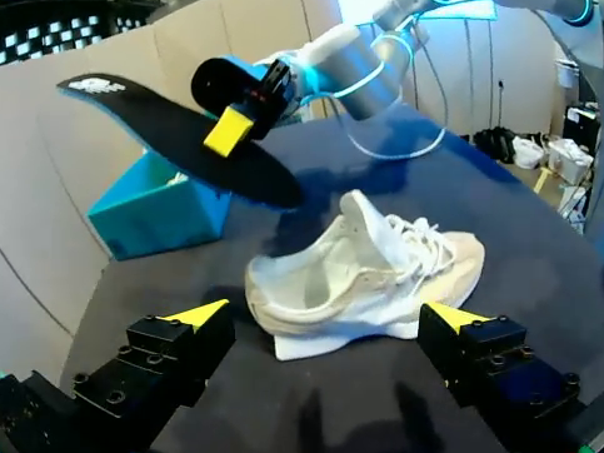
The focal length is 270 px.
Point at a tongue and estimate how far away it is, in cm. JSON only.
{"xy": [378, 242], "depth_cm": 20.9}
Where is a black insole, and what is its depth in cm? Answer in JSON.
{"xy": [170, 129], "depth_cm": 15.9}
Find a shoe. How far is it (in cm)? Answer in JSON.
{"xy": [362, 283], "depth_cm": 22.2}
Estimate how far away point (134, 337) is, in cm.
6.0
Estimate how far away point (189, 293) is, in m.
0.374
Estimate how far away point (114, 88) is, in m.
0.147
